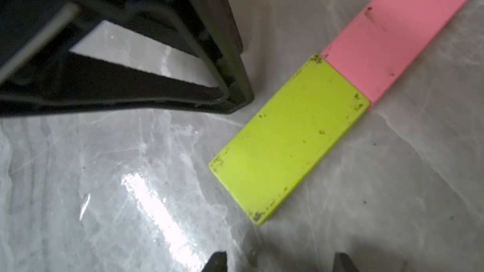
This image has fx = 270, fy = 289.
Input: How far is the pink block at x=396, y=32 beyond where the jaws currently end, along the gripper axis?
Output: 4.7 centimetres
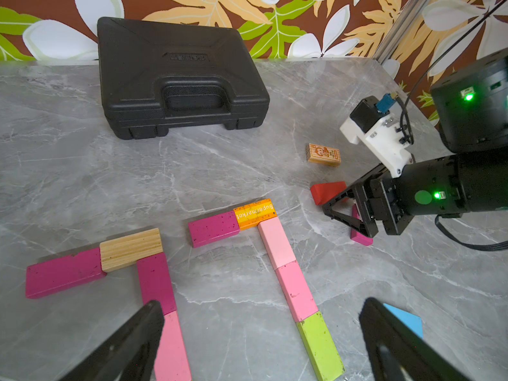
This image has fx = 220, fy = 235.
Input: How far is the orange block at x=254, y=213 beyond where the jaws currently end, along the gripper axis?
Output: 18.9 centimetres
